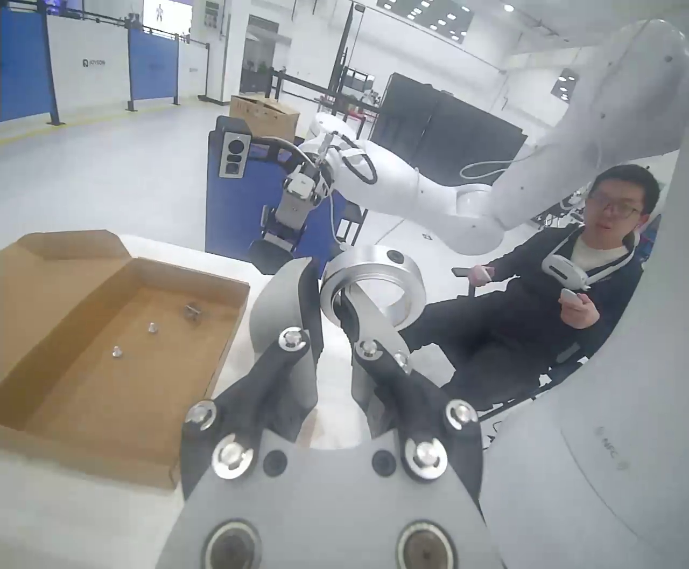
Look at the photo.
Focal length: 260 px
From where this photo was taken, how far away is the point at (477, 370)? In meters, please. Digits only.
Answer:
0.91
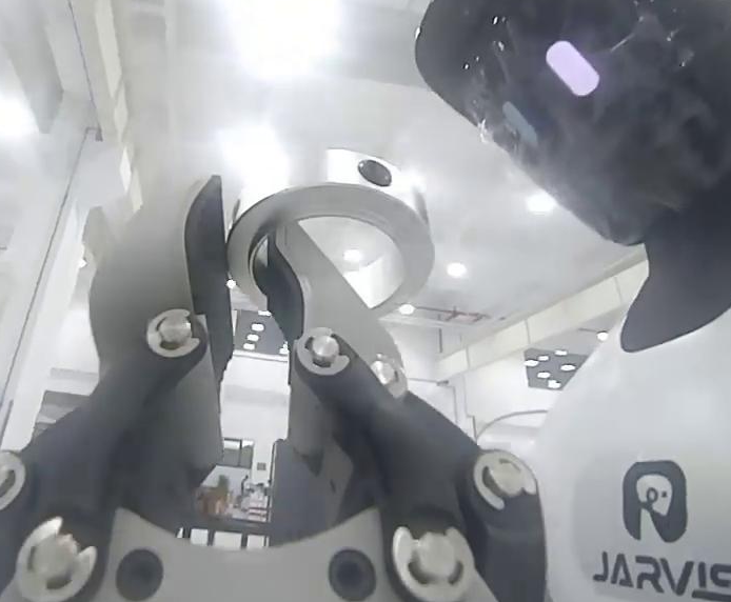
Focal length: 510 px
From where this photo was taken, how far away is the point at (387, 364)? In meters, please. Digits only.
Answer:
0.10
